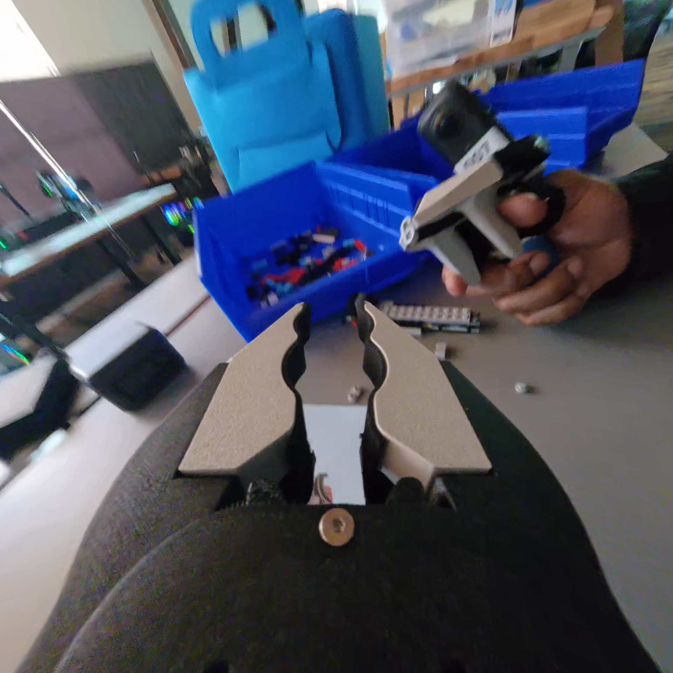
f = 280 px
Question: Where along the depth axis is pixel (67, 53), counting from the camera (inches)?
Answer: approximately 114.3 inches

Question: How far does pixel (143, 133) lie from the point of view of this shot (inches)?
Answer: approximately 136.4 inches

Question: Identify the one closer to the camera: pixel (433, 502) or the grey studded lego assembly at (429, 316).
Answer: pixel (433, 502)

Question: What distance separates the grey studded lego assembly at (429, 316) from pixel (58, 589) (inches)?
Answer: approximately 13.2 inches

